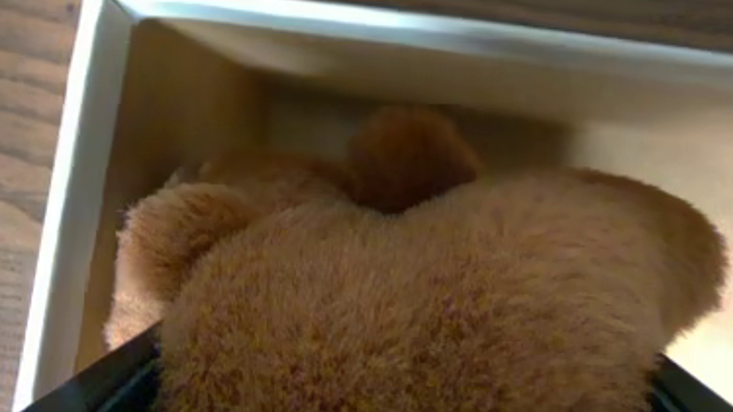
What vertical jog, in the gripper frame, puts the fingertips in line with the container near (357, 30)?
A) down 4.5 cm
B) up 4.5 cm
B
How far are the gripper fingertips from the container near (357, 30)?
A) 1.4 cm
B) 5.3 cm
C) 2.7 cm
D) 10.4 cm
B
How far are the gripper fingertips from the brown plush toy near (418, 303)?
2.6 cm
